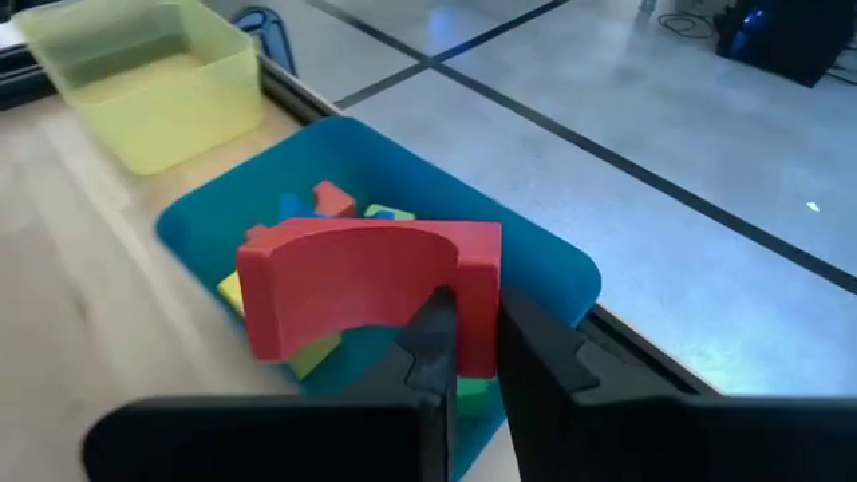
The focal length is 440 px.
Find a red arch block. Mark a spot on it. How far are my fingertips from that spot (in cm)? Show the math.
Where the fingertips would meet: at (470, 313), depth ≈ 10.9 cm
Red arch block: at (338, 275), depth ≈ 12.1 cm
Ahead = object depth - fingertip depth = 12.1 - 10.9 = 1.2 cm
Right of the fingertips ≈ -3.6 cm
Down from the fingertips ≈ -0.8 cm
Straight-line distance = √(ahead² + right² + down²) = √(1.2² + (-3.6)² + (-0.8)²) = 3.9 cm
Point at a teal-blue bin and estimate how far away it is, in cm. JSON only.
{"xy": [338, 151], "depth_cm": 27.0}
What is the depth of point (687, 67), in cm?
212.7
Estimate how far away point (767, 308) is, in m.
1.255
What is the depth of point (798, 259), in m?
1.370
